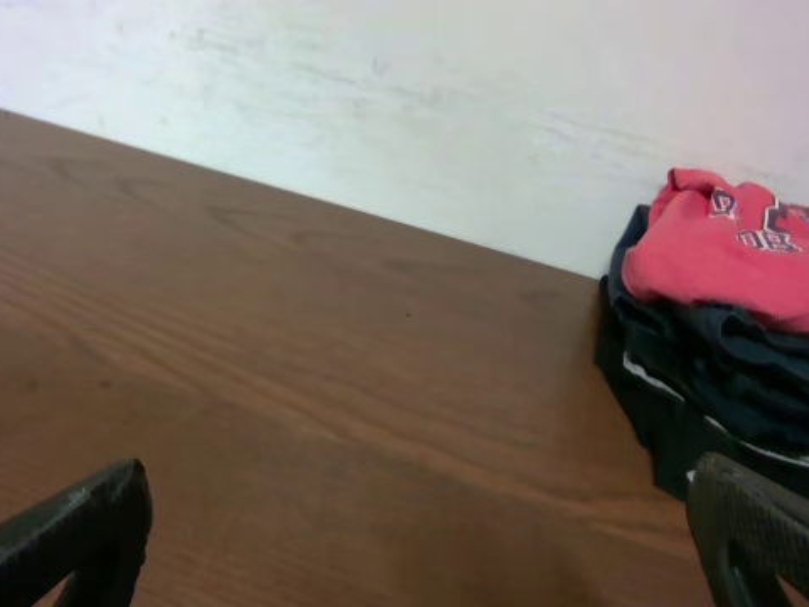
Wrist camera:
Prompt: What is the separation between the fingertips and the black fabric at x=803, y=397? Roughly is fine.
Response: 0.33 m

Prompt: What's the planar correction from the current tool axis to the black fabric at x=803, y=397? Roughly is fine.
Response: 0.24 m right, 0.12 m down

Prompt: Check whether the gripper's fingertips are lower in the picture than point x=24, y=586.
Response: no

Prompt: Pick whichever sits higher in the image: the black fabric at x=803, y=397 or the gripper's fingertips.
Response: the black fabric at x=803, y=397

